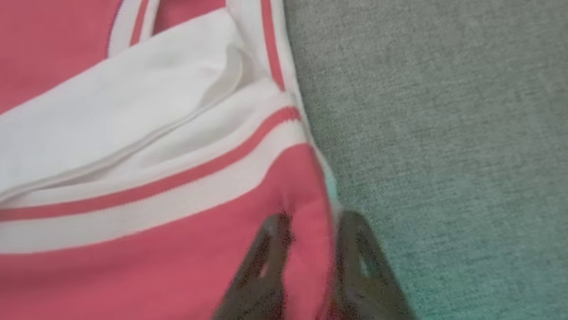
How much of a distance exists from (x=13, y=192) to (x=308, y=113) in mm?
93

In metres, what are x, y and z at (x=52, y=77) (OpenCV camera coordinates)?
(-0.085, -0.030, 0.162)

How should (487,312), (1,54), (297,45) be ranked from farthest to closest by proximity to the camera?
(1,54) > (297,45) > (487,312)

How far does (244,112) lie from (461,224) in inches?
2.77

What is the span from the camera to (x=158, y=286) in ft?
0.39

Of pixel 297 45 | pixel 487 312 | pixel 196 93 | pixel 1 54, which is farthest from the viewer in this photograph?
pixel 1 54

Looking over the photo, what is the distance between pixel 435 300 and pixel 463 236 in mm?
20

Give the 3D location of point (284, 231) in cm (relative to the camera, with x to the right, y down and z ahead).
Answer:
(0.0, 1.6, 9.6)

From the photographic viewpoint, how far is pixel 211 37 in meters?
0.14

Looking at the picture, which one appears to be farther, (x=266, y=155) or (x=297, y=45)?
(x=297, y=45)

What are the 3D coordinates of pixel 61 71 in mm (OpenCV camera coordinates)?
(-82, -32, 162)

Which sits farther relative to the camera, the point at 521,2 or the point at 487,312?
the point at 521,2

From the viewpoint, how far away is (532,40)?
0.14 m

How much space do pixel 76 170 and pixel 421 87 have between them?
109 mm

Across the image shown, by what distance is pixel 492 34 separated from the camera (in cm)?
13.8

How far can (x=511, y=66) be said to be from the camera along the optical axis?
13.3 centimetres

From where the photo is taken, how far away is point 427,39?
14.2 cm

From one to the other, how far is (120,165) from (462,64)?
0.11 meters

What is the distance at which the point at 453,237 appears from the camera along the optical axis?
11.7cm

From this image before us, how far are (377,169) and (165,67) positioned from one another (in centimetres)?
7.5

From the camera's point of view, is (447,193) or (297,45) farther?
(297,45)

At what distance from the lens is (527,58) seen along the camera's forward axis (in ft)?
0.43

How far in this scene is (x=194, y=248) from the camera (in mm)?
119
